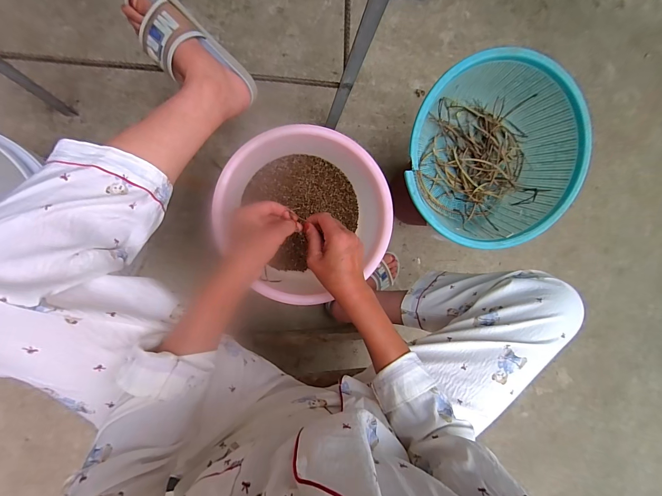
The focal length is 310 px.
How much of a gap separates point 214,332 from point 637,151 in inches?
49.73

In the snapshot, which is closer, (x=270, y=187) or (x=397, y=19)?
(x=270, y=187)

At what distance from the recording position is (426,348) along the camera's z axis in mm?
515

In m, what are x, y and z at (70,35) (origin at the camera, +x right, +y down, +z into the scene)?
(-0.612, -0.500, 0.730)

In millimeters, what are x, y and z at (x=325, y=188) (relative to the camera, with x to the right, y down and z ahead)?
(-10, -108, 564)

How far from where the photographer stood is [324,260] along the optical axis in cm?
42.3

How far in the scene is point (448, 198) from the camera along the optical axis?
65.3cm

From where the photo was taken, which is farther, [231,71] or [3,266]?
[231,71]

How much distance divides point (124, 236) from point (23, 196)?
10.1 centimetres

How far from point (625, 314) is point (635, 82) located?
706 mm

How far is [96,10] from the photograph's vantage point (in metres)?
0.730

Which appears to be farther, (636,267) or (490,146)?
(636,267)

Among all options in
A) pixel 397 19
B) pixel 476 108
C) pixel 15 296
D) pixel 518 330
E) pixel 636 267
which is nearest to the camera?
pixel 15 296

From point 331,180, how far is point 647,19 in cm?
115.0

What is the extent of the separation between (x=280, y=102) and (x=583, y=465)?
1349mm

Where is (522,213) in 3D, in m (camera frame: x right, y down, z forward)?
(0.377, -0.068, 0.613)

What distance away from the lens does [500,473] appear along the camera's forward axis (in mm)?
293

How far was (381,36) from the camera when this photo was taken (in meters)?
0.836

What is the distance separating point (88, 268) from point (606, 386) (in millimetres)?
1328

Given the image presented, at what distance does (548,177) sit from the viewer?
0.602 m

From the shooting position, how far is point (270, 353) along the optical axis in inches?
31.02

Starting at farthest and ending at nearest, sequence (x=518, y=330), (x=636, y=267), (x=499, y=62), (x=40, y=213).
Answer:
(x=636, y=267), (x=499, y=62), (x=518, y=330), (x=40, y=213)

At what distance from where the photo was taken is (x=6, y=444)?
710 millimetres
